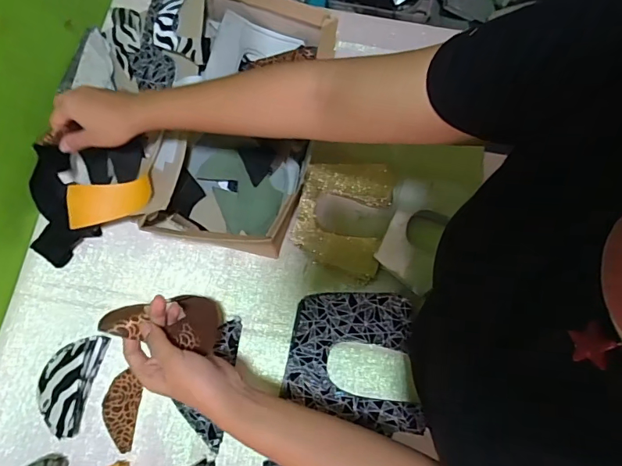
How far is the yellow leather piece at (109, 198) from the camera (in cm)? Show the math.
Endpoints: (66, 205), (152, 193)
Actual size ≈ 10.7 cm
Size in pixels = √((152 − 66)² + (205 − 193)²) = 87 px
Focal length ≈ 450 px
Depth = focal length × actual size / size in pixels = 450 × 10.7 / 87 = 55.3 cm
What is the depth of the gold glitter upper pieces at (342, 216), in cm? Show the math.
Endpoints: (359, 163), (359, 281)
Actual size ≈ 16.1 cm
Size in pixels = 281 − 163 = 118 px
Depth = focal length × actual size / size in pixels = 450 × 16.1 / 118 = 61.4 cm
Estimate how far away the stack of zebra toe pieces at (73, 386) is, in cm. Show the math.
Endpoints: (94, 335), (57, 438)
Actual size ≈ 13.4 cm
Size in pixels = √((94 − 57)² + (438 − 335)²) = 109 px
Depth = focal length × actual size / size in pixels = 450 × 13.4 / 109 = 55.3 cm
